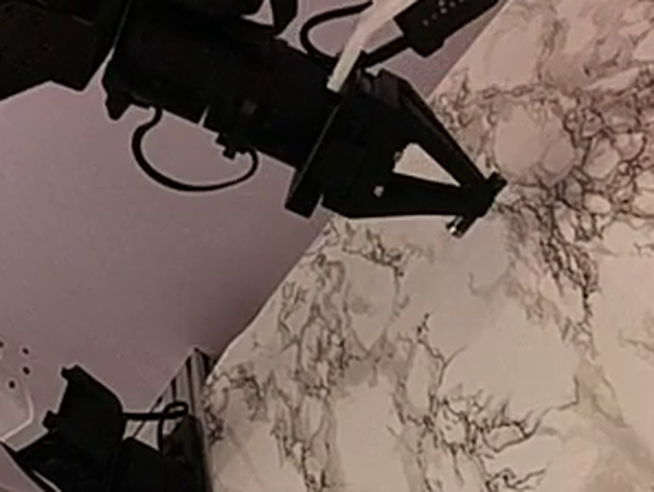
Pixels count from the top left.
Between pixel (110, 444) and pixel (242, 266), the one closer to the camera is pixel (110, 444).
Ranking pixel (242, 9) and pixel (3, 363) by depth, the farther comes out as pixel (3, 363).
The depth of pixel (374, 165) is 0.369 m.
